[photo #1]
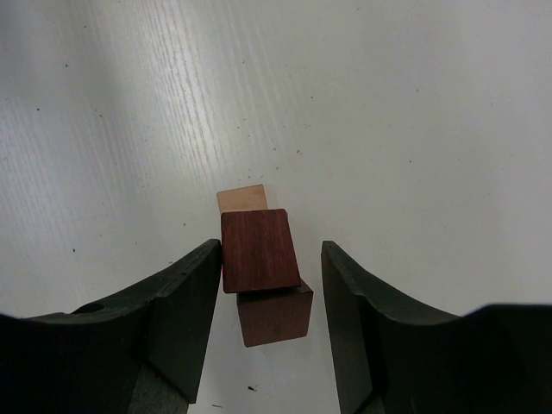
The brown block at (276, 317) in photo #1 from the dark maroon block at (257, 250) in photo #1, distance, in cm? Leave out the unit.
3

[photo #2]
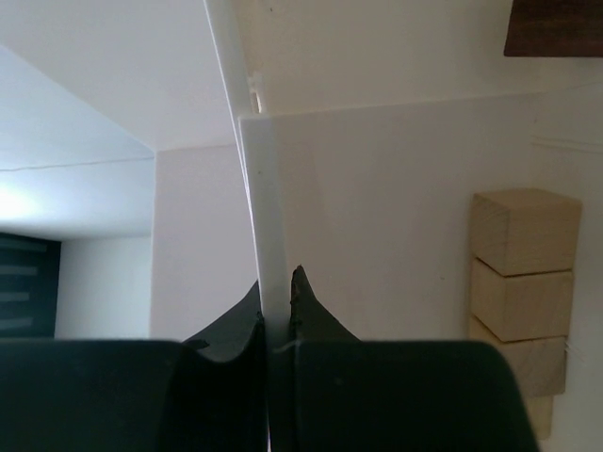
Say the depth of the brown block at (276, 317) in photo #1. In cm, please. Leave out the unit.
14

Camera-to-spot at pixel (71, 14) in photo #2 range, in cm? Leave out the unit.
39

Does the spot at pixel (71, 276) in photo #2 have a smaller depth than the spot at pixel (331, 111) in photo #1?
No.

